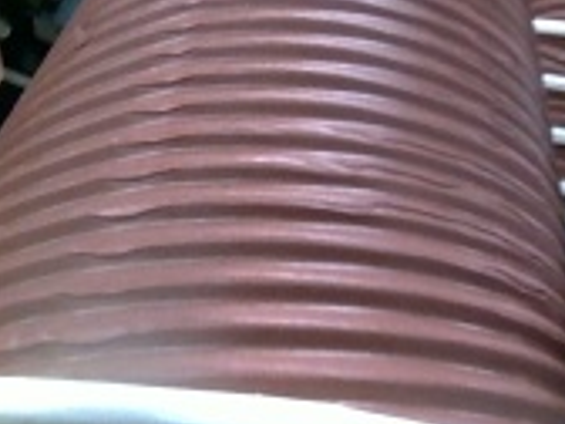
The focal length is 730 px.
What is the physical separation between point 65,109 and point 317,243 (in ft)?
0.111

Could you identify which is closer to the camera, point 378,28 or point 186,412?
point 186,412

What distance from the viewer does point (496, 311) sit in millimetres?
70

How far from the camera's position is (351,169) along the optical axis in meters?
0.073

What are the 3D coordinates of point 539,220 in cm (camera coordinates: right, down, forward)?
(3.0, 0.1, 8.2)

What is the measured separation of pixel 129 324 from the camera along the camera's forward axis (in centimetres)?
6.6

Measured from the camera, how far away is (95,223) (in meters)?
0.072

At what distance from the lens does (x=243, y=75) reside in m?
0.078

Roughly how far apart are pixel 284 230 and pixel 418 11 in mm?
36

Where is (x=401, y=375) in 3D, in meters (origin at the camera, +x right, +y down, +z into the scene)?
(0.011, 0.014, 0.063)

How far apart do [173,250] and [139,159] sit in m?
0.011

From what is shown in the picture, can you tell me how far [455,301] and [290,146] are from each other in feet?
0.073

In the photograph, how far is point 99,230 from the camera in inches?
2.81

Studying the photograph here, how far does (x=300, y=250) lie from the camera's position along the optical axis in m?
0.068

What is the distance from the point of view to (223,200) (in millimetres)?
70

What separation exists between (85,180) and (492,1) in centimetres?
5.9

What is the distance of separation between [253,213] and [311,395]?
1.8cm

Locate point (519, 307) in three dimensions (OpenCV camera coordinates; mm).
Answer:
(25, 10, 73)

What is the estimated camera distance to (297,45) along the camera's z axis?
0.079 meters
